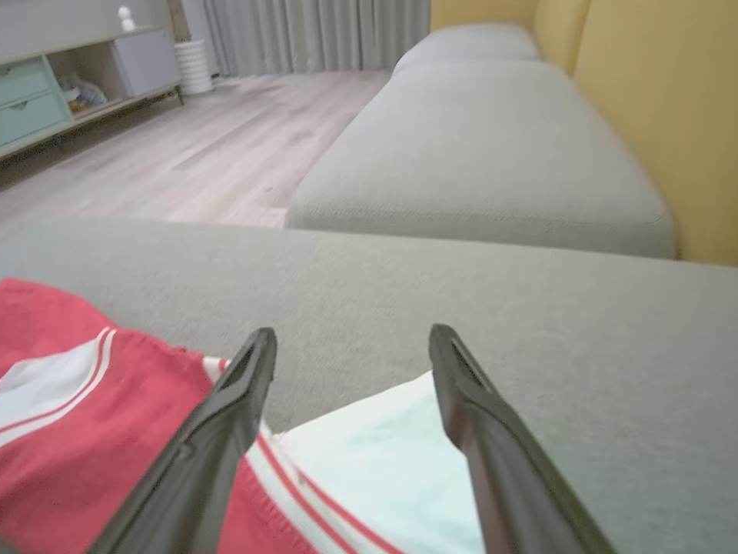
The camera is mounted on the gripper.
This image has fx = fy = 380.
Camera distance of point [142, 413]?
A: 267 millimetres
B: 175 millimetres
B: 175 millimetres
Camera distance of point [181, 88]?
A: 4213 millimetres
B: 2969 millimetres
B: 2969 millimetres
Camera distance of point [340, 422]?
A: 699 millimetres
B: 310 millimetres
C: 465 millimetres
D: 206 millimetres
D: 206 millimetres
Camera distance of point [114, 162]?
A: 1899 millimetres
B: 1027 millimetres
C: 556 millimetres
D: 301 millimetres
A: 1899 millimetres
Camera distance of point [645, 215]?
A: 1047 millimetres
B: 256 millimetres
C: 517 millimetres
C: 517 millimetres
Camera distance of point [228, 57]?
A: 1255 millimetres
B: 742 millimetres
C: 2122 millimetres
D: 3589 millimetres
D: 3589 millimetres
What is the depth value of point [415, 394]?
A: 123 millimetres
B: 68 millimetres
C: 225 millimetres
C: 225 millimetres
